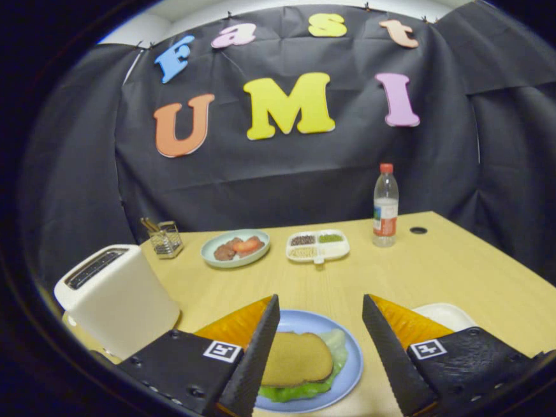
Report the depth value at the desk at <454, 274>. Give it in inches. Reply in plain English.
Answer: The desk at <454, 274> is at a depth of 10 in.
